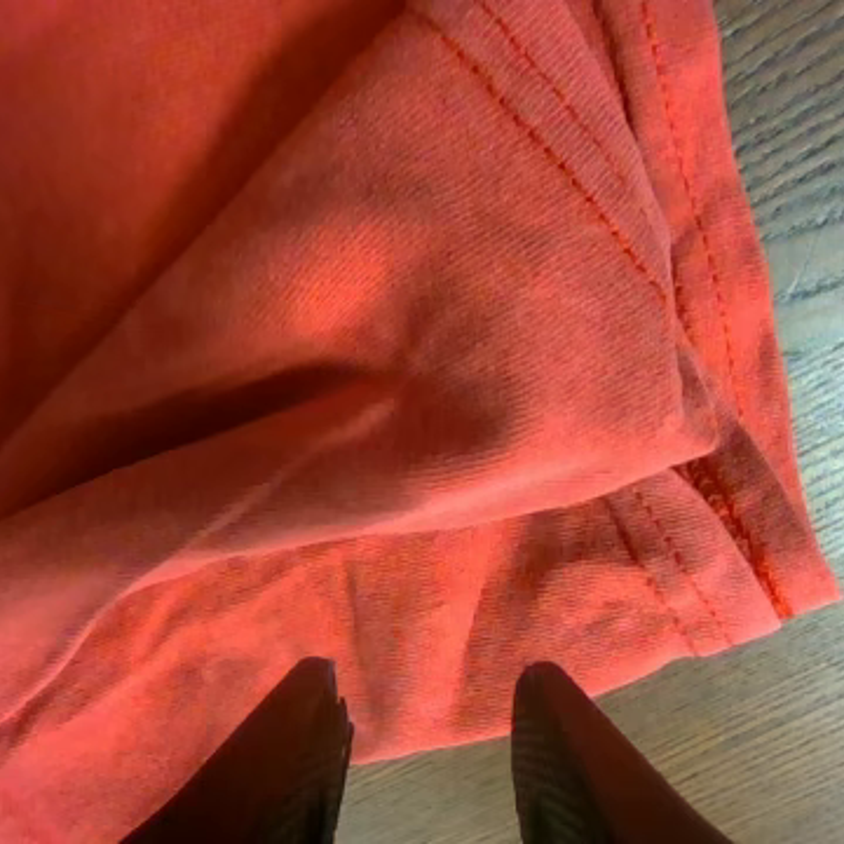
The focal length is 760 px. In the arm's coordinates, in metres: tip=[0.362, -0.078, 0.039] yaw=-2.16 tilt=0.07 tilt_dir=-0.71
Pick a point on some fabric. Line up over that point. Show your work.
Fabric: pixel (230, 355)
Where the gripper would land: (423, 540)
Error right in the picture ≈ -0.031 m
Error up in the picture ≈ 0.034 m
Picture right, in the arm's axes = (cos(yaw), sin(yaw)) = (cos(-2.16), sin(-2.16)) = (-0.556, -0.831)
Picture up, in the arm's axes = (-sin(yaw), cos(yaw)) = (0.831, -0.556)
Move = error right × picture right + error up × picture up = -0.031 × (-0.556, -0.831) + 0.034 × (0.831, -0.556) = (0.045, 0.007) m
Goal = tip + move = (0.362, -0.078) + (0.045, 0.007) = (0.407, -0.071) m
Length of the move = √(0.045² + 0.007²) = 0.046 m
Lined up to begin with (within 0.02 m)? 0.046 ≥ 0.02, so no
